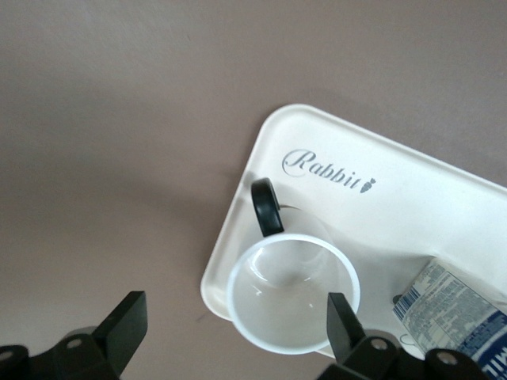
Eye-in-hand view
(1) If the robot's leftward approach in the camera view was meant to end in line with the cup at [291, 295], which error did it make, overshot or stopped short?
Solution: overshot
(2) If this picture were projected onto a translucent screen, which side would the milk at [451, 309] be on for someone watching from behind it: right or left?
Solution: left
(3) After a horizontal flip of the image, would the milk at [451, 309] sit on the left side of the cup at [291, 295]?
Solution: yes
